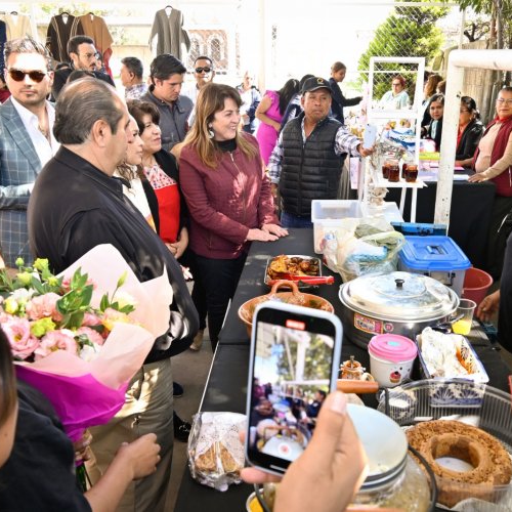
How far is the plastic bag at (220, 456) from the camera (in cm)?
131.4
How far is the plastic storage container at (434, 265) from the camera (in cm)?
231.6
